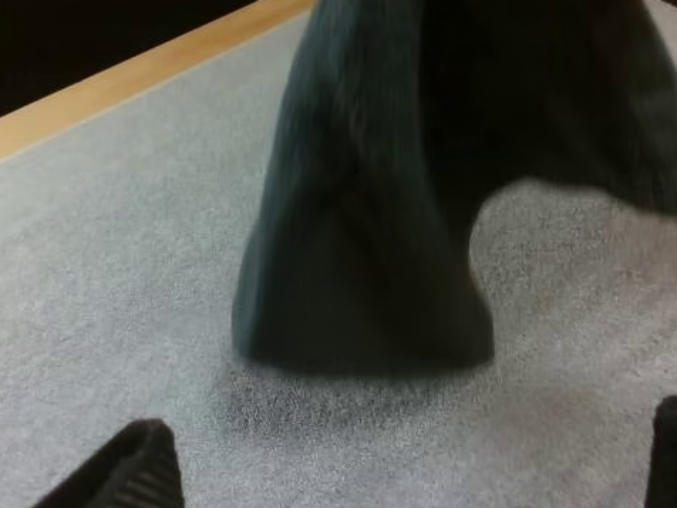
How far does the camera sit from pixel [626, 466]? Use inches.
17.5 inches.
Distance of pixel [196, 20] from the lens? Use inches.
32.3 inches.
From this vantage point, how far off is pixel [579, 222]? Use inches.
22.0 inches.
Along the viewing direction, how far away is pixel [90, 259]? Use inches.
22.9 inches.
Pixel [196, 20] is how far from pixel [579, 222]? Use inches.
17.2 inches.
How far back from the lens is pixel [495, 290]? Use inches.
20.8 inches.
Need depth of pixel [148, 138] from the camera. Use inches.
26.1 inches.
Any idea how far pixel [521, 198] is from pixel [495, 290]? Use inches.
3.3 inches.
